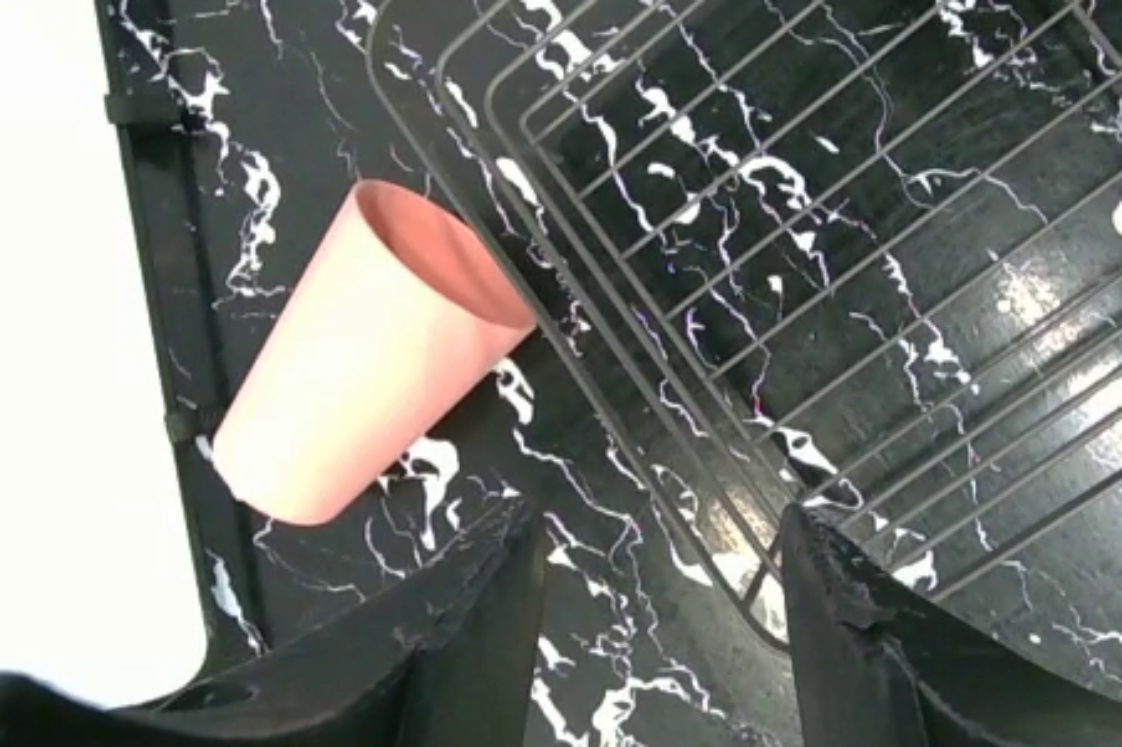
- max dimension of the pink plastic cup: 14 cm
- width (the pink plastic cup): 7 cm
- true distance the pink plastic cup @ <405, 308> to the dish rack @ <917, 219>: 20 cm
- depth of the dish rack: 39 cm
